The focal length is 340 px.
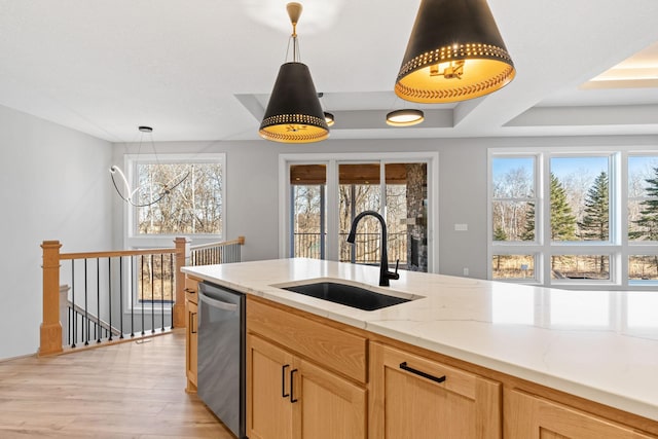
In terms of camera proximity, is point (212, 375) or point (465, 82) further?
point (212, 375)

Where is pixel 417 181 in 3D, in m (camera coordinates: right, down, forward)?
(1.36, -0.58, 5.27)

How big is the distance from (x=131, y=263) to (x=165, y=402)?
145 inches

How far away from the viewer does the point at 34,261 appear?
391 cm

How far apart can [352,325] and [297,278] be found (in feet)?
2.55

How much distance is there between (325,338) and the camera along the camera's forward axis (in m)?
1.29

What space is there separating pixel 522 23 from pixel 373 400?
2.29 metres

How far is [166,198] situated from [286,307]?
4745 mm

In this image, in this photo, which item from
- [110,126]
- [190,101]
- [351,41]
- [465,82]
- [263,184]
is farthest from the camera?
[263,184]

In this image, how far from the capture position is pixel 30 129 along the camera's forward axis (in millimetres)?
3912

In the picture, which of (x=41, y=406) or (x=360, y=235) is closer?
(x=41, y=406)

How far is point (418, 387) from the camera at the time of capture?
1.01m

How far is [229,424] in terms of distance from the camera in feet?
5.96

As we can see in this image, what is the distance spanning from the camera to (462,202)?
5.08 meters

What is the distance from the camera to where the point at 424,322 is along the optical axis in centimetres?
111

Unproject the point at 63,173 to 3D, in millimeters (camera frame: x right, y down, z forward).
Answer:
(-3379, -588, 4371)

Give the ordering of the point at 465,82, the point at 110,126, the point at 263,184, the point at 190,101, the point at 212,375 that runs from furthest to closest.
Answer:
the point at 263,184, the point at 110,126, the point at 190,101, the point at 212,375, the point at 465,82

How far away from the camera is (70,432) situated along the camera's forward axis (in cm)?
196

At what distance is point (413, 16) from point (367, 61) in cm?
61

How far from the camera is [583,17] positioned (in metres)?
2.03

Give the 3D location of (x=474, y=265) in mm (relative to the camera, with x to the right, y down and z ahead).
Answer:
(2149, 683, 5078)

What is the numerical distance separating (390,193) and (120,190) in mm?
4190

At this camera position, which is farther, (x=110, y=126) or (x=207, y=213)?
(x=207, y=213)
